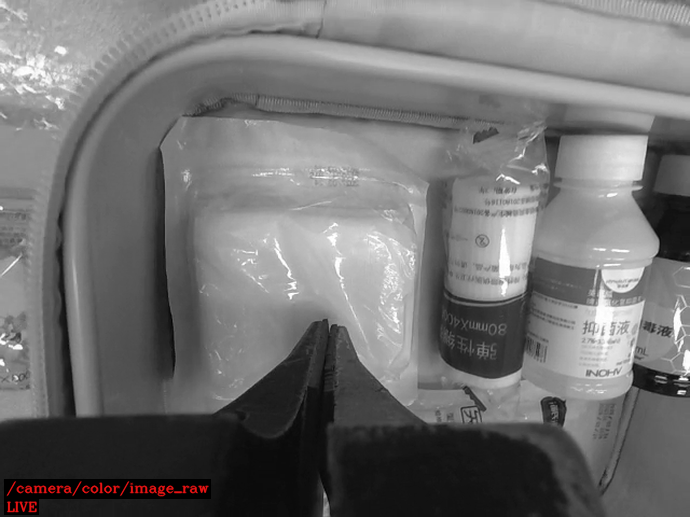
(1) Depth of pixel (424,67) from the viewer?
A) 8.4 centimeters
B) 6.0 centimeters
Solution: A
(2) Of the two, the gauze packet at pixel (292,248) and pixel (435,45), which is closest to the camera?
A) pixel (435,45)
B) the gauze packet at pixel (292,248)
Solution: A
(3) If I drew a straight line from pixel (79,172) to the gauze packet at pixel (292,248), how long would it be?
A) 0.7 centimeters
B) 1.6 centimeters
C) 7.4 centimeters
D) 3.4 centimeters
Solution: C
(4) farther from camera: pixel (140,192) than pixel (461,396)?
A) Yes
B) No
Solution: B
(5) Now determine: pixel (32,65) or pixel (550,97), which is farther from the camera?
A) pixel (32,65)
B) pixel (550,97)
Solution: A
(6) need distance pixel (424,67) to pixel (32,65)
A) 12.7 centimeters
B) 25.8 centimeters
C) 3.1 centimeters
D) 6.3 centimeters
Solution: A
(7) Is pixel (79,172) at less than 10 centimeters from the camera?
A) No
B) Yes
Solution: B
